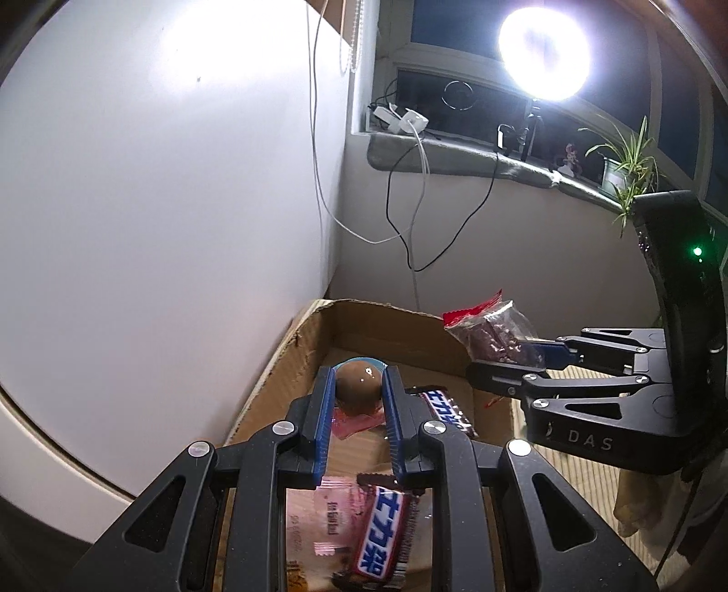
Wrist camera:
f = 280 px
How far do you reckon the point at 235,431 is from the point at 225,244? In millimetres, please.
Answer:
My estimate is 141 millimetres.
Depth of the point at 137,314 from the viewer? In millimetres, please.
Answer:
The depth is 118 millimetres.
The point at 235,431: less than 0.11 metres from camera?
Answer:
Nope
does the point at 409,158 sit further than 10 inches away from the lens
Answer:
Yep
